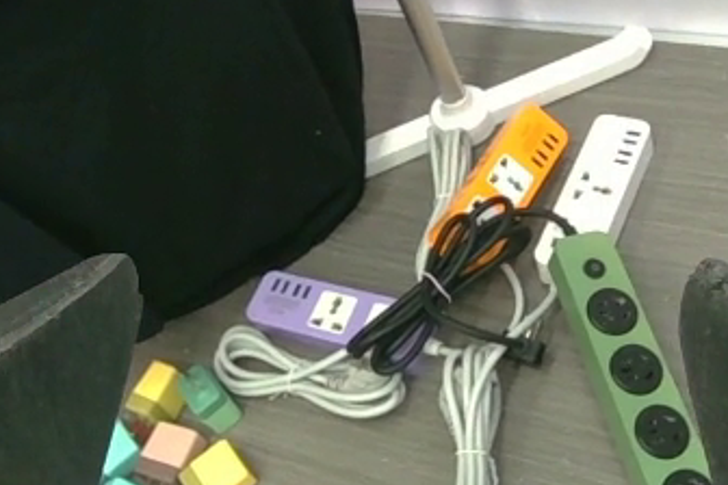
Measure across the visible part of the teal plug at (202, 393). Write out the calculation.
Physical span ≈ 5.7 cm
Endpoints: (185, 372), (230, 427)
Apparent span = √((230 - 185)² + (427 - 372)²) = 71 px
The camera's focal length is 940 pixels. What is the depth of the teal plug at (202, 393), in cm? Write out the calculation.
Depth = focal length × physical span / apparent span = 940 × 5.7 / 71 = 75.5 cm
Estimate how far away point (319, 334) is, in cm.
75.1
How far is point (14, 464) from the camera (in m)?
0.105
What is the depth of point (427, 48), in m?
0.787
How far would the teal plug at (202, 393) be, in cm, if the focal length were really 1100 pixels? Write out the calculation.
Depth = focal length × physical span / apparent span = 1100 × 5.7 / 71 = 88.3 cm
